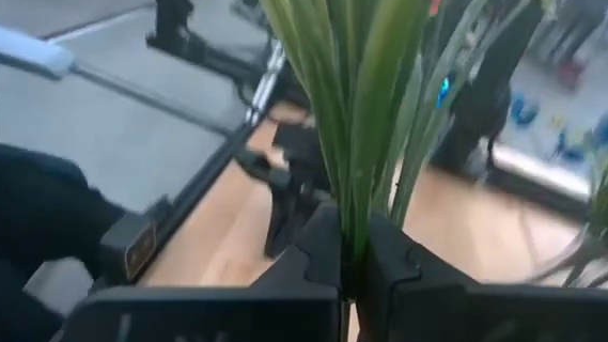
**Question:** Point <235, 62> is further than the green stems at <355, 110> by how much? Tell me briefly.
**Answer:** About 58.3 centimeters further away.

**Question:** From the camera's viewpoint, is point <386, 94> closer in than point <191, 202>?
**Answer:** yep

**Question:** Depth to point <324, 75>, please. Tell me briefly.
**Answer:** Close to 8.6 centimeters.

**Question:** Okay, point <334, 173> versus point <548, 220>: which one's closer to the camera? Answer in a sentence.
**Answer:** It looks like point <334, 173> is nearer.

**Question:** depth from camera for point <439, 253>
Tell me briefly.
**Answer:** Roughly 47.9 centimeters.

**Question:** Quick check: how far is point <548, 220> from the green stems at <355, 110>? Tell me briefly.
**Answer:** About 69.7 centimeters.

**Question:** Quick check: how far is point <334, 173> from point <324, 75>? Answer in a sentence.
**Answer:** It's about 2.5 centimeters.

